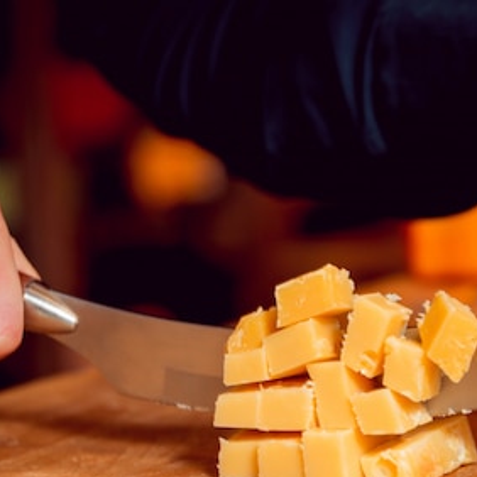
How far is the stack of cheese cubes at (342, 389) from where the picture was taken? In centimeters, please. 91.4 centimeters
